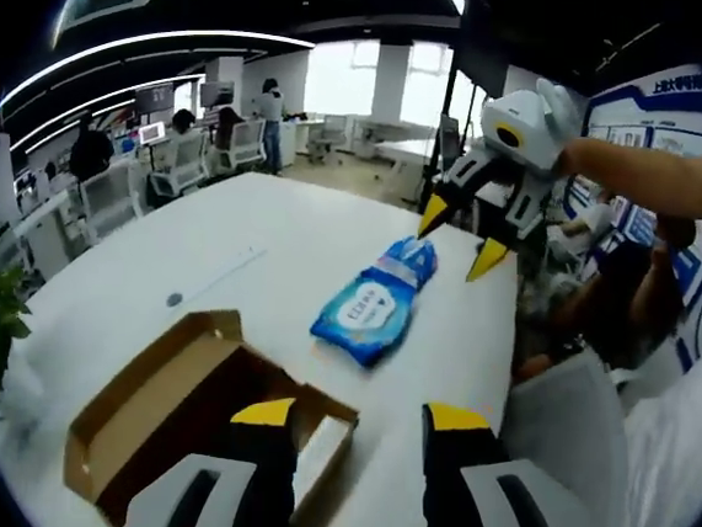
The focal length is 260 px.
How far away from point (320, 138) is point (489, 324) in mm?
4608

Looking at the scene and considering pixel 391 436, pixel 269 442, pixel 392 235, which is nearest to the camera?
pixel 269 442

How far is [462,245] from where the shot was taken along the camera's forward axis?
2.285 feet

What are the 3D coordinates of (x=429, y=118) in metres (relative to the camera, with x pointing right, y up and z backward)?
(1.343, 2.569, -3.929)

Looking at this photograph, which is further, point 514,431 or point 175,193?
point 175,193

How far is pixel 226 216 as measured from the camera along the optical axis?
2.427ft

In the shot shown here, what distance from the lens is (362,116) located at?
14.097 ft

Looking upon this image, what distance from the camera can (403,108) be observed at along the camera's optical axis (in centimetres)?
401.7

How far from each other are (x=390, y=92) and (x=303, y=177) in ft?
7.751

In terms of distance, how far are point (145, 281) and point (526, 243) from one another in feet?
5.814

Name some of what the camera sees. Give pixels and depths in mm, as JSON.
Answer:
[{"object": "white table", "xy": [262, 224], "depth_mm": 699}, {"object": "open brown cardboard shoe box", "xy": [164, 410], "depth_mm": 189}]

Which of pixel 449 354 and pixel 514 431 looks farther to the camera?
pixel 449 354

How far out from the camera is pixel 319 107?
4.529m

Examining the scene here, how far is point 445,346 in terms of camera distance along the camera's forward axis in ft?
1.306

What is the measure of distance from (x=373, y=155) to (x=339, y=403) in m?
4.830

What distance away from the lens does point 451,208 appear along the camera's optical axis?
24.1 centimetres

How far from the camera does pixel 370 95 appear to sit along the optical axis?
4.093m

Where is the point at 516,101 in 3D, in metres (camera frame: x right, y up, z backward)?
(0.133, 0.137, -0.151)
